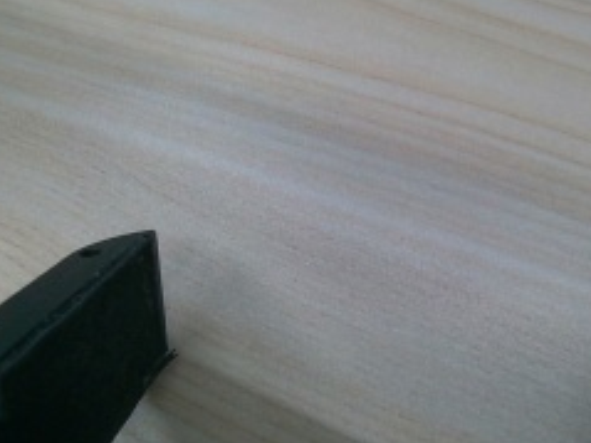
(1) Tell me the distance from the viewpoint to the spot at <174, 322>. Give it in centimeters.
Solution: It's 10.2 cm away.
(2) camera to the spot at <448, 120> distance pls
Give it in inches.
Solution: Maybe 4.5 in.
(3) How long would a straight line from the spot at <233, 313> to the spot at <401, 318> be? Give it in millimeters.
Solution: They're about 31 mm apart.
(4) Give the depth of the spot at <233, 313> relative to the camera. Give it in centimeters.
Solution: Looks like 10.1 cm.
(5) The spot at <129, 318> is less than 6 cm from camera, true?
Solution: No
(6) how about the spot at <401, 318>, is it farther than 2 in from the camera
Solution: Yes
